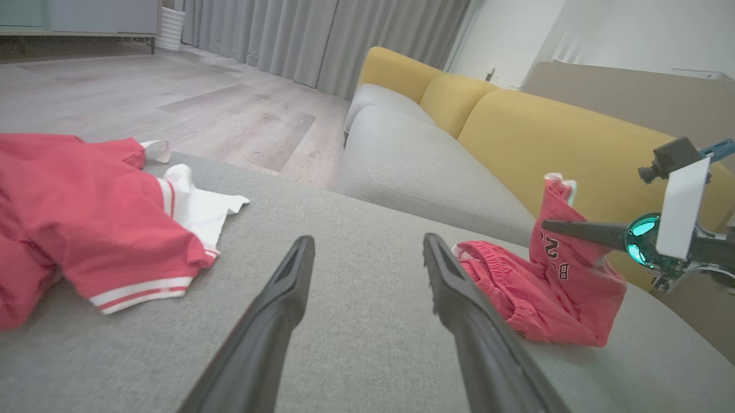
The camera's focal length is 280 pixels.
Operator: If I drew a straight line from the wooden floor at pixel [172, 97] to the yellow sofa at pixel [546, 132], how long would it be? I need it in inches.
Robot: Close to 77 in.
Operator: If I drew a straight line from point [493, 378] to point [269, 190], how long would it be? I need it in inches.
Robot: Close to 15 in.
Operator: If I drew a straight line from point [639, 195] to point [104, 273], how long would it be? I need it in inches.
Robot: Close to 37 in.
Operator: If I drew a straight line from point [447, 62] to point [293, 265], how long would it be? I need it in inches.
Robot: Close to 156 in.
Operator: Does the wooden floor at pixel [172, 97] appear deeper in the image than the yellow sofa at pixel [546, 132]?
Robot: yep
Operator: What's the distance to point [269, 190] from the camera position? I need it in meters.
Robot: 0.40 m from the camera.
